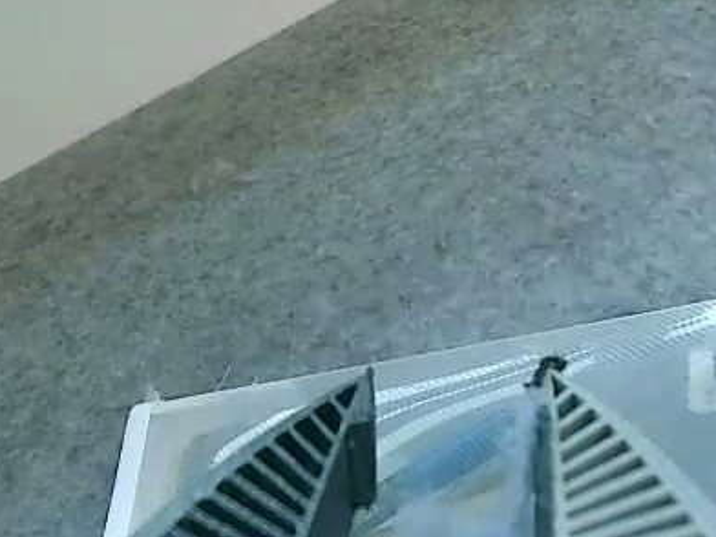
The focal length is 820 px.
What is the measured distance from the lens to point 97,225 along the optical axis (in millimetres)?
385

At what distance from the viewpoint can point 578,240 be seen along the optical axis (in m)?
0.333

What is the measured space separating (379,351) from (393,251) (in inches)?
1.99

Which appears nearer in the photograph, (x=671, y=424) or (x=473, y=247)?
(x=671, y=424)

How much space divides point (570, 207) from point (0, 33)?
0.284 metres

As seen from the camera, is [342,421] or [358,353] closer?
[342,421]

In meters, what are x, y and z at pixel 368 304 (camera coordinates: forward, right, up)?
(0.318, 0.004, -0.014)

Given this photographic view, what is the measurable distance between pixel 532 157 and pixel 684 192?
6.8 cm

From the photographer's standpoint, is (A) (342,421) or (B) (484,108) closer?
(A) (342,421)

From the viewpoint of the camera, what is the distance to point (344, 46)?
45.4 cm

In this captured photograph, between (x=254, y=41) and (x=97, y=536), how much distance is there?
0.299 meters

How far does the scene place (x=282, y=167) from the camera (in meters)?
0.386

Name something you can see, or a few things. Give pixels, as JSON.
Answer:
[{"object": "pouch", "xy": [673, 441]}]

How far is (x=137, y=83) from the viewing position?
0.451 m

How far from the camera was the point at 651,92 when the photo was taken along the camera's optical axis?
0.375 metres

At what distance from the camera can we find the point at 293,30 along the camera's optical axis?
18.86 inches

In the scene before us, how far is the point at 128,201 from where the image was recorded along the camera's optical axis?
0.393m

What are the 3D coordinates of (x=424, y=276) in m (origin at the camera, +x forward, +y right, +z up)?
(0.327, 0.027, -0.003)
